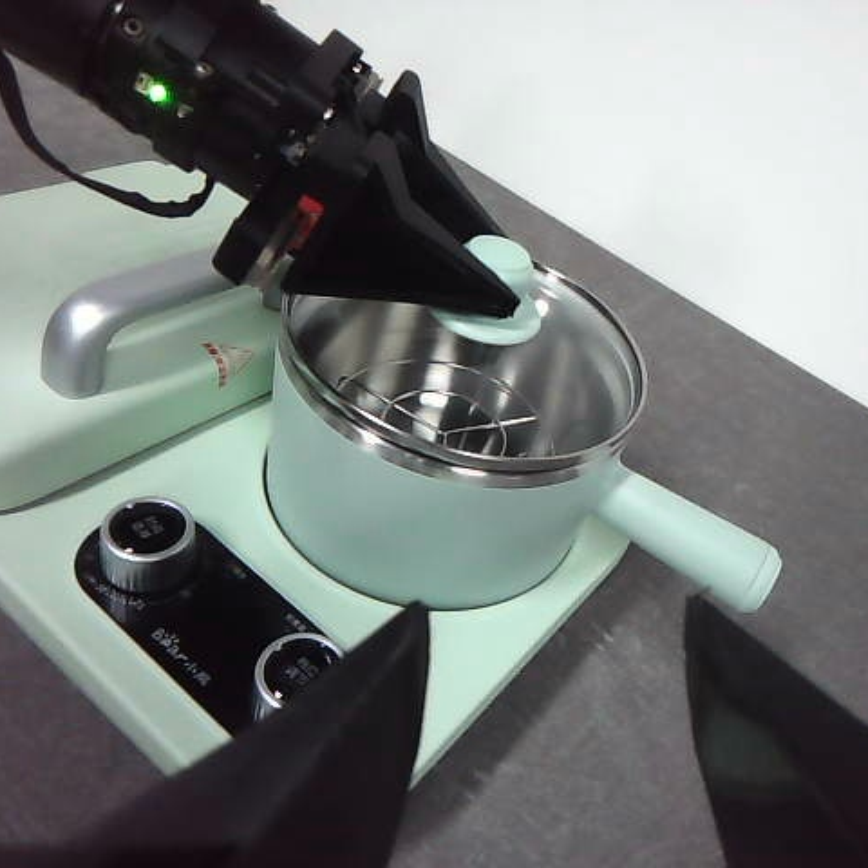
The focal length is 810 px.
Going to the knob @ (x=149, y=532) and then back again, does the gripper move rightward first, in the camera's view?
no
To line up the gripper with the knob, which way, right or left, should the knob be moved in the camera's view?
right
